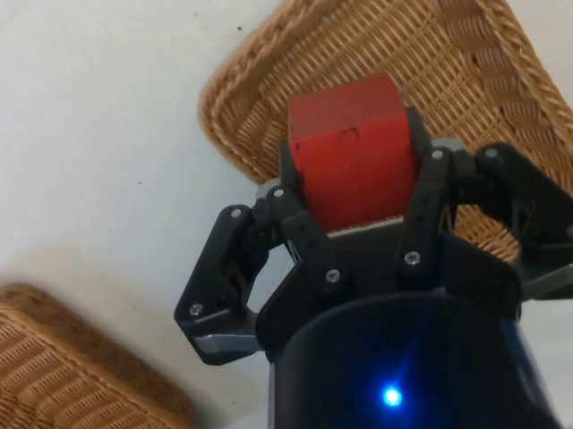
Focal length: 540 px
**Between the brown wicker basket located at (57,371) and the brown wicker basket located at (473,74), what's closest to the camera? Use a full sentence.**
Comparing the brown wicker basket located at (57,371) and the brown wicker basket located at (473,74), the smaller distance from the camera belongs to the brown wicker basket located at (473,74).

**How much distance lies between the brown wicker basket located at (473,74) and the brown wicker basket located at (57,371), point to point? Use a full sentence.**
A straight line from the brown wicker basket located at (473,74) to the brown wicker basket located at (57,371) would be 490 mm long.

